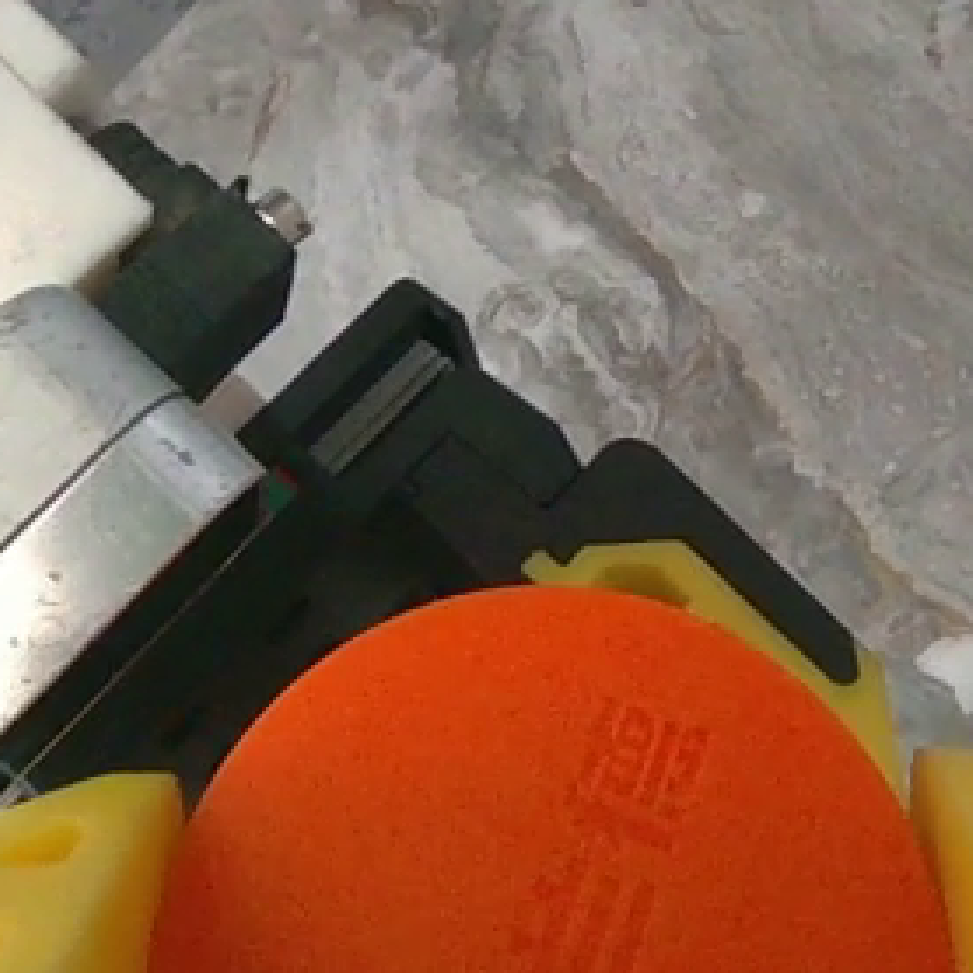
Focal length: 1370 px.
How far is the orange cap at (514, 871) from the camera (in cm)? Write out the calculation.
Actual size: about 4.5 cm
Edge pixels: (173, 871), (925, 871)
Size in pixels = 925 - 173 = 752 px
Distance from the camera = focal length * actual size / size in pixels = 1370 * 4.5 / 752 = 8.2 cm
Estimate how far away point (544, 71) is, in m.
0.57
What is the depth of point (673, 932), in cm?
7.8
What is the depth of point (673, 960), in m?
0.08
